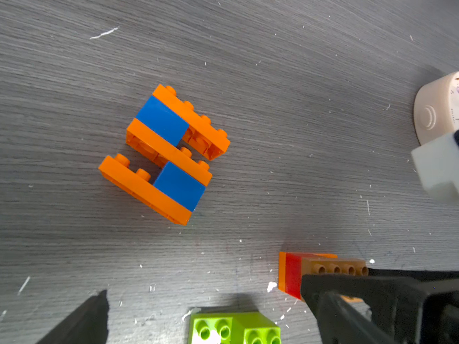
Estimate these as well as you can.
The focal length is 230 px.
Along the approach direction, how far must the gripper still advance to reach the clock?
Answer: 0.249 m
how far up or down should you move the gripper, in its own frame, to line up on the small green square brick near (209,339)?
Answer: 0.088 m down
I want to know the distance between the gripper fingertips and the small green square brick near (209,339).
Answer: 0.097 m
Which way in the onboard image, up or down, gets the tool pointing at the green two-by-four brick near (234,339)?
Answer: down
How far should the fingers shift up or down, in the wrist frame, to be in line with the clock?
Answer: 0.041 m up
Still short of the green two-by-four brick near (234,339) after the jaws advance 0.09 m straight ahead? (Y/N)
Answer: N
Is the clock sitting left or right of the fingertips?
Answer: right
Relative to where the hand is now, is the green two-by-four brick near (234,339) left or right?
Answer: right
